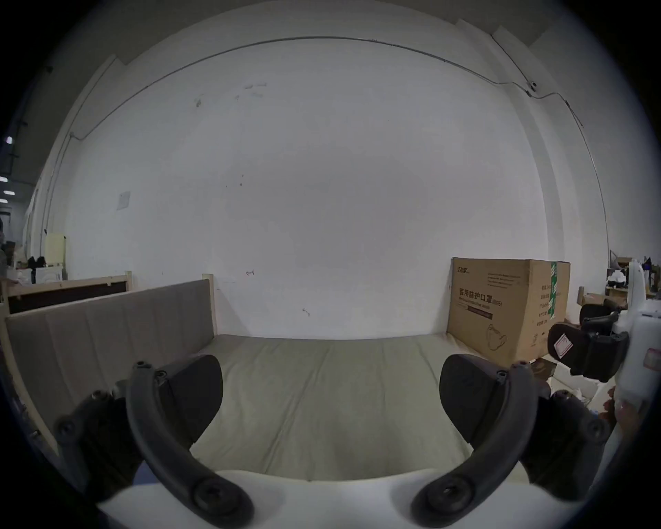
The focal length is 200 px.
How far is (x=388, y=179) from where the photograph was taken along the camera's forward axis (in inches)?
43.42

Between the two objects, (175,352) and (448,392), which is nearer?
(448,392)

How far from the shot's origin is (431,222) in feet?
3.683

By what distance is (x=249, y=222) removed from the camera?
108.9 cm

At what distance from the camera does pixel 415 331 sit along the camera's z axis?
1146 millimetres

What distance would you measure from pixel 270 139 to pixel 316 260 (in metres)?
0.859

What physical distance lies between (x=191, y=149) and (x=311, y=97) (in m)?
0.962

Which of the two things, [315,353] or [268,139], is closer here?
[315,353]

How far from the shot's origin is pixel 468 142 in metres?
1.088

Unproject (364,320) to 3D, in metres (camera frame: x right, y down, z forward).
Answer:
(0.201, 0.327, 1.132)

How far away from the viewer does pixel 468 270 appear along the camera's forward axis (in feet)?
3.183

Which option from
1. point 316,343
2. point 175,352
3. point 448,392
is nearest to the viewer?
point 448,392

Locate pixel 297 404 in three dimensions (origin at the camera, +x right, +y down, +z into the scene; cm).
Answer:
(-10.8, 45.6, 53.2)

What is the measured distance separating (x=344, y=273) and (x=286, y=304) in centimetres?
38.3

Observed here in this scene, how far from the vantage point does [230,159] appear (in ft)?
3.497

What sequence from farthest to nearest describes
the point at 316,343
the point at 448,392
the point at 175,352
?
the point at 316,343
the point at 175,352
the point at 448,392

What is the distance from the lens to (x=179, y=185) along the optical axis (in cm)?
105.3

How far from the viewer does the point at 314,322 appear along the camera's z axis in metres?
1.121

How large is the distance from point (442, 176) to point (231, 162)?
1.417 m

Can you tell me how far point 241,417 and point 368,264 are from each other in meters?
0.966

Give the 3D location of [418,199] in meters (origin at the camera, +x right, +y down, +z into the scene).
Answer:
(0.553, -0.416, 1.113)

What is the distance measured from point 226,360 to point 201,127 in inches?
63.93

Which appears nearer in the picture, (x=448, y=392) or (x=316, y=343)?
(x=448, y=392)
